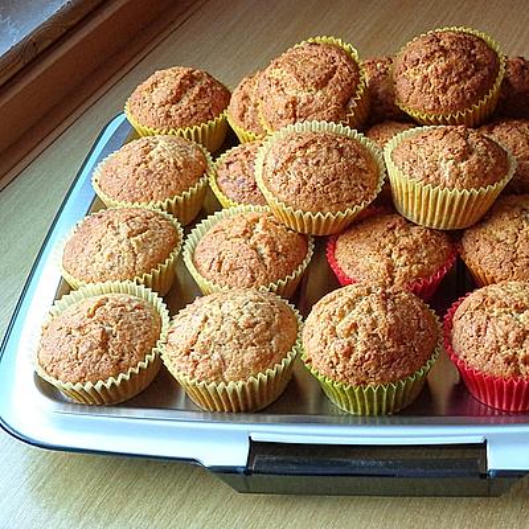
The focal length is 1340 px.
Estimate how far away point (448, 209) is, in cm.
72.4
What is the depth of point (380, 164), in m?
0.75
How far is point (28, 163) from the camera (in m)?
0.90
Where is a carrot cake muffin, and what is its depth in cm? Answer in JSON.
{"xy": [525, 242], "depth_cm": 72.0}
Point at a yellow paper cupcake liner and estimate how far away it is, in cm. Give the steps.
Pixel: (241, 389)
Edge pixels: (189, 397), (291, 369)
Size in pixels = √((291 - 189)² + (397 - 369)²) = 106 px
True size ≈ 5.3 cm
Distance = focal length × true size / size in pixels = 1340 × 5.3 / 106 = 67.0 cm
